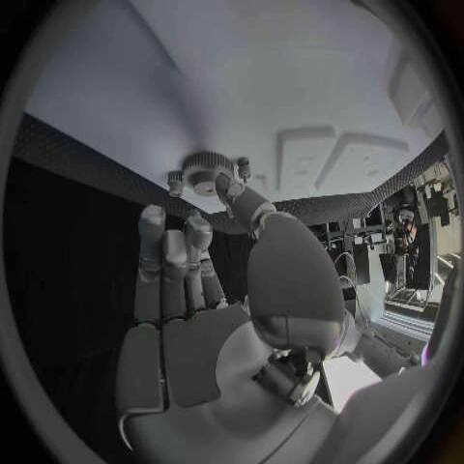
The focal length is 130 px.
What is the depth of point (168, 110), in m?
0.07
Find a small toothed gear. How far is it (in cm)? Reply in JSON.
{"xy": [200, 169], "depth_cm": 12.1}
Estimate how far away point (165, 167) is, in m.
0.13
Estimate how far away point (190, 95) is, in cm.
6.3
